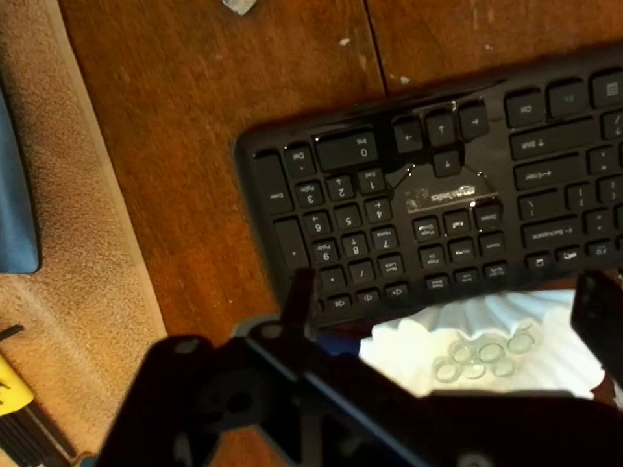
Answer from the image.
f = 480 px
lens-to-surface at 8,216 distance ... 28.6 centimetres.
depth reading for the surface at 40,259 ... 29.2 centimetres.
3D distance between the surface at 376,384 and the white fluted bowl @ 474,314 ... 22.0 centimetres.
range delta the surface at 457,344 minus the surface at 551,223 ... 5.8 centimetres.
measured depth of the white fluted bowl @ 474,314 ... 28.9 centimetres.
